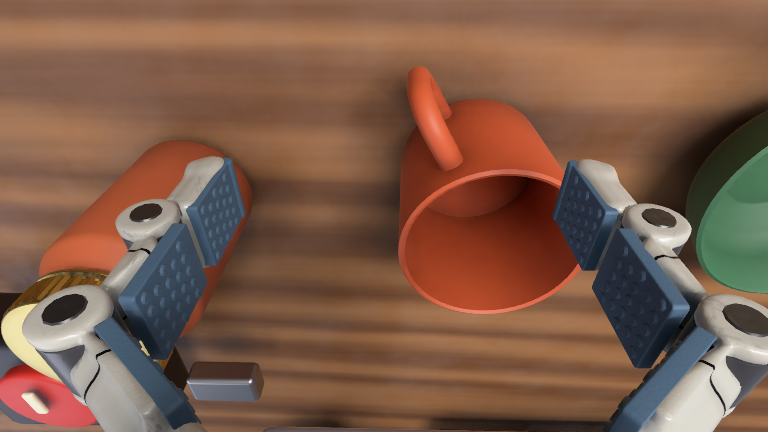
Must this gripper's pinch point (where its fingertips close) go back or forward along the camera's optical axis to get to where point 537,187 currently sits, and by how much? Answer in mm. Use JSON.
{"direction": "forward", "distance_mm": 113}

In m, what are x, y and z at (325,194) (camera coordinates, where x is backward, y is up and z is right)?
(-0.284, 0.015, -0.040)

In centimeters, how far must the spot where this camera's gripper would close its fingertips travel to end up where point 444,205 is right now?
14.4

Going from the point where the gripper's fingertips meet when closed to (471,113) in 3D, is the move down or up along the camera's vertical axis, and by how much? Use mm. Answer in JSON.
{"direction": "up", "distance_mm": 44}

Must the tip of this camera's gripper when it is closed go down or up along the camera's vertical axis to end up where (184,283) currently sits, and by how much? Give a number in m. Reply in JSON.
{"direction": "down", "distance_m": 0.027}

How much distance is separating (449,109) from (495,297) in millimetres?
105

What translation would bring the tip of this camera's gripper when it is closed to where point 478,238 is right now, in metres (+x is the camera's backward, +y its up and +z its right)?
(-0.127, -0.024, 0.056)

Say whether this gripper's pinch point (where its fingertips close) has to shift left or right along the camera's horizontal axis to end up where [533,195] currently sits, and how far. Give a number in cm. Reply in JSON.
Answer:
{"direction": "right", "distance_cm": 8.7}

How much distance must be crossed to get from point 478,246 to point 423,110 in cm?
11.8

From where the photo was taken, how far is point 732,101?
23.8cm

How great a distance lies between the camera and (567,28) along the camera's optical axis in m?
0.217

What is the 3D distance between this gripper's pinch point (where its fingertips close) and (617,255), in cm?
6.7

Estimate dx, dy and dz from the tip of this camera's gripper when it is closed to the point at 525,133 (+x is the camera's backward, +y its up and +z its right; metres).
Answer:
(-0.067, 0.031, 0.065)

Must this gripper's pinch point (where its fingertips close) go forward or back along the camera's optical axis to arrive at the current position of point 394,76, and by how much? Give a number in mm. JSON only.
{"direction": "forward", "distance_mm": 94}

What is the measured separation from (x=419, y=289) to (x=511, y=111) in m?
0.109

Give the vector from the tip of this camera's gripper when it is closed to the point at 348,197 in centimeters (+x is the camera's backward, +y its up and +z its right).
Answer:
(-14.5, 0.3, -2.9)

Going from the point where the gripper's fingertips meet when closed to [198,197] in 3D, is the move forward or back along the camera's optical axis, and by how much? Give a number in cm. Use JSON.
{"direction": "back", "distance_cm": 2.4}

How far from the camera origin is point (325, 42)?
224 mm

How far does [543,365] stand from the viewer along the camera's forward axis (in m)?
0.396

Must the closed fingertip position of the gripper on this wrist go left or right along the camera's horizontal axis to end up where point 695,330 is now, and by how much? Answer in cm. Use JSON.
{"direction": "right", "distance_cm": 5.5}
